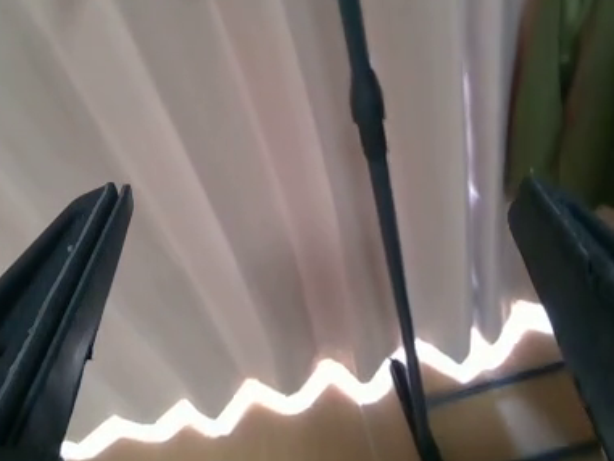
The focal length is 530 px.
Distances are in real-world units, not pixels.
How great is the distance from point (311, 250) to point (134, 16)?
1.657 feet

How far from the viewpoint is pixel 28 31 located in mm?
610

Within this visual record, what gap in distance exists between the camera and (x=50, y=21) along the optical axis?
0.61 meters

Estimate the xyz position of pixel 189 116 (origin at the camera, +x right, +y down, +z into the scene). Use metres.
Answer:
(-0.172, -0.164, 0.745)

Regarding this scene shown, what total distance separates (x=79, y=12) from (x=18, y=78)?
11.9cm

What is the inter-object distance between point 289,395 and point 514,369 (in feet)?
1.71

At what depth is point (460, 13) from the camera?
707mm

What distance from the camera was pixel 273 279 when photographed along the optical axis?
3.292 feet

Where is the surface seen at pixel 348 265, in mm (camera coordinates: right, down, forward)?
(77, 67, 1018)

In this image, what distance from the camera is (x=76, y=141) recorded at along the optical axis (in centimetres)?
72.2

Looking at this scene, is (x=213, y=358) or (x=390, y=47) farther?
(x=213, y=358)

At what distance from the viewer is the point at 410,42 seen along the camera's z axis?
2.383 ft

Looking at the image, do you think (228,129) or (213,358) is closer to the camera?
(228,129)

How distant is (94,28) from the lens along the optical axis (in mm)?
633

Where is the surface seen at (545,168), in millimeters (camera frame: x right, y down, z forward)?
(380, -100, 856)

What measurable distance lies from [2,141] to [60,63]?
0.458 feet

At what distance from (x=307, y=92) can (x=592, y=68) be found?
412 mm

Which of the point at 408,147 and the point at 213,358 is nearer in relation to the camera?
the point at 408,147

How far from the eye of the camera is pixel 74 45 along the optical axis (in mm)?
638

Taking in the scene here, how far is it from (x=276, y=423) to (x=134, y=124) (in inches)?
31.85

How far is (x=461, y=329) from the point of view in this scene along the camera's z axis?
4.079 feet
